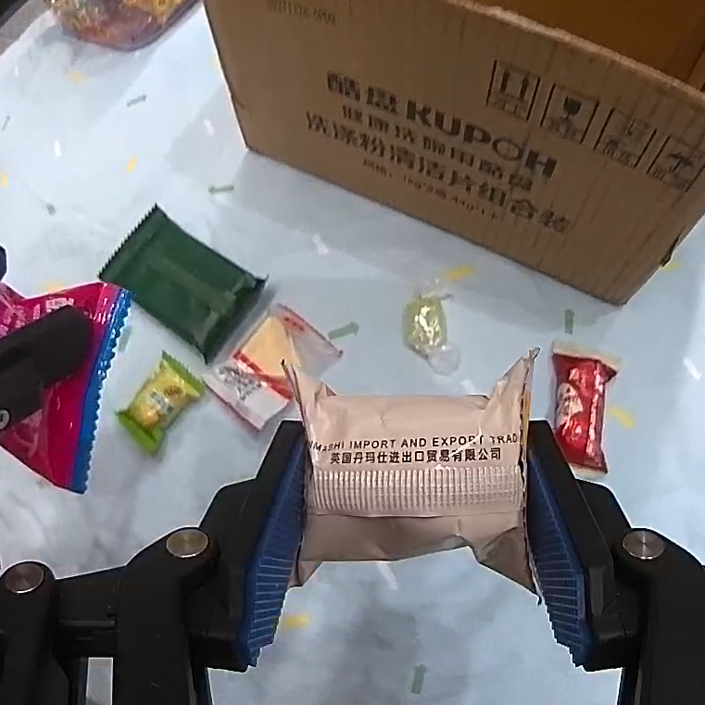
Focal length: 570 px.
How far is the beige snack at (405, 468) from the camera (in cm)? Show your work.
True span: about 4.0 cm
Edges: (309, 467), (524, 470)
Span in pixels = sqrt((524 - 309)^2 + (470 - 467)^2) = 215 px
Distance from the camera = focal length * true span / span in pixels = 570 * 4.0 / 215 = 10.6 cm
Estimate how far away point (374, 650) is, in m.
0.216
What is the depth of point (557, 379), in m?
0.273
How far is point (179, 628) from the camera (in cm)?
5.9
